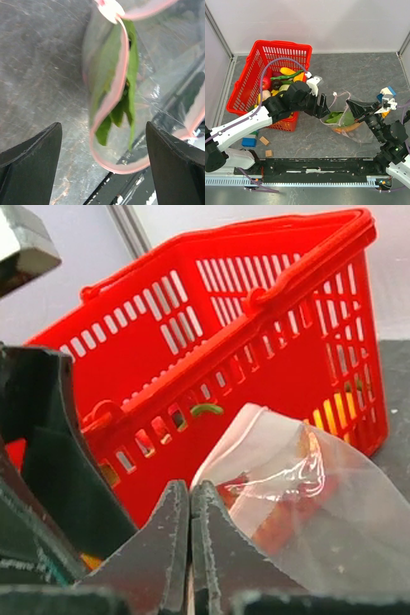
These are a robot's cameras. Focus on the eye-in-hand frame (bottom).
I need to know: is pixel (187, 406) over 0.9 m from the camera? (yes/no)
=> no
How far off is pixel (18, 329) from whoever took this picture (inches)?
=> 34.3 in
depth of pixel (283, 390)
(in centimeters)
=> 45.5 cm
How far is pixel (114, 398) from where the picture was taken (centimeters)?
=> 67.3 cm
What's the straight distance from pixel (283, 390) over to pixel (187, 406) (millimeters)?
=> 98 mm
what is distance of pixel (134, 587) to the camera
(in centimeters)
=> 7.7 cm
